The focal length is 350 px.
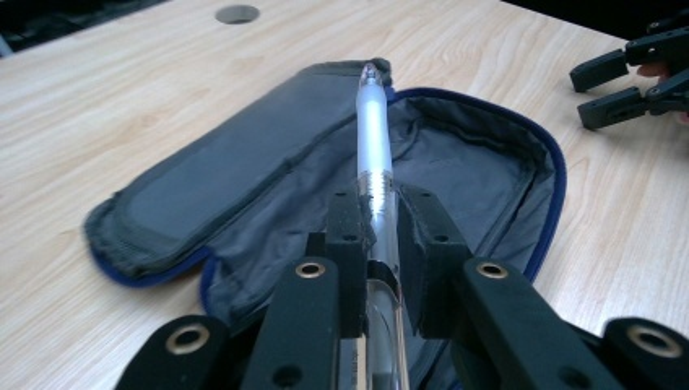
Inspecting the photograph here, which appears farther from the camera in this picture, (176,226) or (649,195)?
(649,195)

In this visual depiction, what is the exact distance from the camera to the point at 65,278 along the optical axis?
195 millimetres

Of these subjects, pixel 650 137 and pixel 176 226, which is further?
pixel 650 137

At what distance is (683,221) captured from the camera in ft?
0.76

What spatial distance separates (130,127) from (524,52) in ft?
1.24

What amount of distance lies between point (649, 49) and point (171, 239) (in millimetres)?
376

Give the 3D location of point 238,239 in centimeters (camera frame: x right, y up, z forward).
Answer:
(-5.4, -2.3, 18.1)

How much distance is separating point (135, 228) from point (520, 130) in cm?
23.8

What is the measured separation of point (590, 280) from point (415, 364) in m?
0.12

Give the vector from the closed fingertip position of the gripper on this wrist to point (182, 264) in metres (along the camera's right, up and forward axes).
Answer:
(-0.088, -0.027, 0.056)

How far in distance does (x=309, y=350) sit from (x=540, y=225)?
17.7cm

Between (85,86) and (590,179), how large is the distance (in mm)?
419

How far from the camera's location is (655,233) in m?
0.23

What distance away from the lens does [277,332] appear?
0.176 ft

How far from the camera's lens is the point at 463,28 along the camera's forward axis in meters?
0.40

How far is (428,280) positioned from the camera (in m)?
0.07

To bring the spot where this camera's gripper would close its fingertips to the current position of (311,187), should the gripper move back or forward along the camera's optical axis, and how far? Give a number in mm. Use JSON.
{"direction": "forward", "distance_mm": 97}

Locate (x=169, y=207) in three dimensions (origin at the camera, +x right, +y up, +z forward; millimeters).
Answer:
(-98, -7, 199)

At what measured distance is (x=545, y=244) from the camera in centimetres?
18.2

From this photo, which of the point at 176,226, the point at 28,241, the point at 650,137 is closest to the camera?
the point at 176,226

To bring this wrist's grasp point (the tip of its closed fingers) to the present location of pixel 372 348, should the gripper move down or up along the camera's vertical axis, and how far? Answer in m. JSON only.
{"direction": "down", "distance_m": 0.027}

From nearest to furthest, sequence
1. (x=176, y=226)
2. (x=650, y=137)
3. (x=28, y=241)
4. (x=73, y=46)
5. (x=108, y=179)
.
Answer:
(x=176, y=226), (x=28, y=241), (x=108, y=179), (x=650, y=137), (x=73, y=46)

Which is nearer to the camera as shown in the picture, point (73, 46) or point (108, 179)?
point (108, 179)

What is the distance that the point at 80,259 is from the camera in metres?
0.20

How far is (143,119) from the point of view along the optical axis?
0.922ft

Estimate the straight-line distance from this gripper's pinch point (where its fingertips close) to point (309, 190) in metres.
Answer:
0.10

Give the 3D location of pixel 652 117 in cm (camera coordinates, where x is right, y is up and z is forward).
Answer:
(26.9, 6.7, 30.3)
